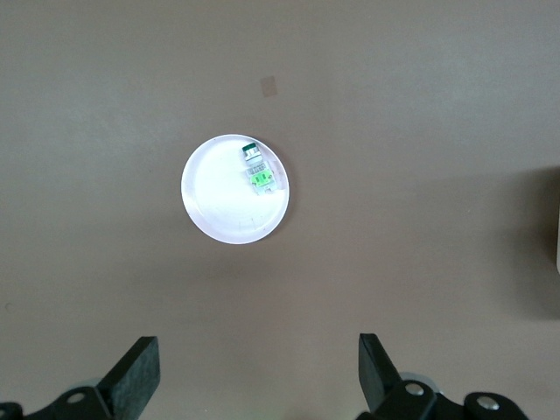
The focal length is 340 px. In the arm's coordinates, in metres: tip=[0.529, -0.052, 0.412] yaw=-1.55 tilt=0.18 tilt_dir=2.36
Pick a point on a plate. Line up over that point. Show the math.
Plate: at (224, 206)
Where the gripper would land: (309, 197)
Offset right in the picture ≈ -0.148 m
Offset up in the picture ≈ -0.015 m
Picture right, in the arm's axes = (cos(yaw), sin(yaw)) = (cos(-1.55), sin(-1.55)) = (0.021, -1.000)
Picture up, in the arm's axes = (-sin(yaw), cos(yaw)) = (1.000, 0.021)
Move = offset right · picture right + offset up · picture up = -0.148 · (0.021, -1.000) + (-0.015) · (1.000, 0.021) = (-0.018, 0.148) m
Goal = tip + move = (0.529, -0.052) + (-0.018, 0.148) = (0.511, 0.096) m
Distance to move = √((-0.018)² + 0.148²) = 0.149 m
Lined up before moving (within 0.02 m)? 0.149 ≥ 0.02, so no
